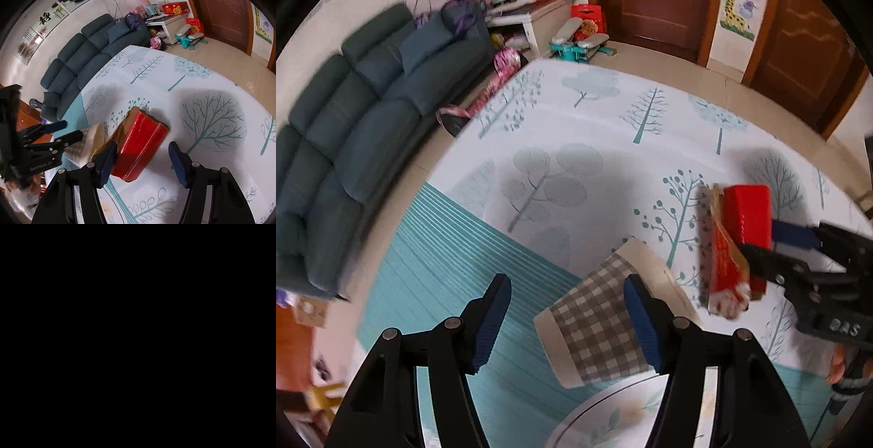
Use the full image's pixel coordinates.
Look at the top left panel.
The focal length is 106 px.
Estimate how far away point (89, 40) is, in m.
1.211
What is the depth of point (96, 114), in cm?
21.6
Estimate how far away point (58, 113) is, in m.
1.176
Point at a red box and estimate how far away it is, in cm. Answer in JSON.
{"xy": [139, 148], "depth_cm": 11.3}
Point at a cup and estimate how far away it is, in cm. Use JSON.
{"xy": [93, 137], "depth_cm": 14.4}
